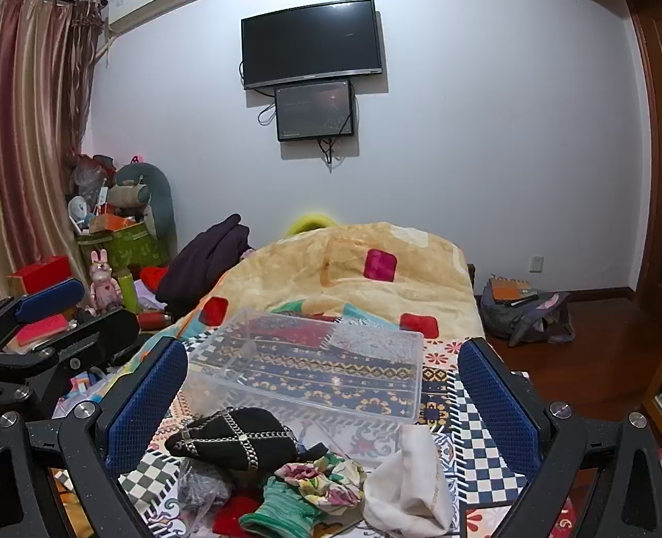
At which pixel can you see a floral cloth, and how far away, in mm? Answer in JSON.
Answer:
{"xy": [325, 477], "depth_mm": 222}

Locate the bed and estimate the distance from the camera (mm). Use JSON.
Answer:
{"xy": [466, 441], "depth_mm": 304}

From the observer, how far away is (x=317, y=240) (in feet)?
3.06

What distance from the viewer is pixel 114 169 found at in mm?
1737

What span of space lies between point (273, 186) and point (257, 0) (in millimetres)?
1137

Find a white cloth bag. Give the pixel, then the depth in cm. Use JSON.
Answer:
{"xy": [413, 485], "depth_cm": 20.3}

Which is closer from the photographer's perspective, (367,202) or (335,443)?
(335,443)

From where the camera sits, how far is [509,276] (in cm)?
165.2

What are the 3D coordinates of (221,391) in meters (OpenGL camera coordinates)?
(-0.114, -0.130, -0.308)

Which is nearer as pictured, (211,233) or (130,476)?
(130,476)

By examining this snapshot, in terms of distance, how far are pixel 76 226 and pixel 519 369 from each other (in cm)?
248.4

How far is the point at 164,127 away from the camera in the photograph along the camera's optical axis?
166.9 centimetres

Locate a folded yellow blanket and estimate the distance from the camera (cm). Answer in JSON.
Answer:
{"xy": [413, 282], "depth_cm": 83.8}

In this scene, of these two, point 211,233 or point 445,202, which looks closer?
point 211,233

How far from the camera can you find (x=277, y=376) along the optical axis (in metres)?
0.42

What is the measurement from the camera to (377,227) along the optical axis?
0.95 metres

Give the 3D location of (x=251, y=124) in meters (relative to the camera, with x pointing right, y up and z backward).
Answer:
(-0.433, 0.788, -1.596)

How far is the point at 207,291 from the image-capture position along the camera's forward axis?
956 millimetres

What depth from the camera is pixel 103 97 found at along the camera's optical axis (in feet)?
5.40

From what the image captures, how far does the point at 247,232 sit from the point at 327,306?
628 millimetres

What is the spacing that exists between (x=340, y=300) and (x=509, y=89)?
1477mm
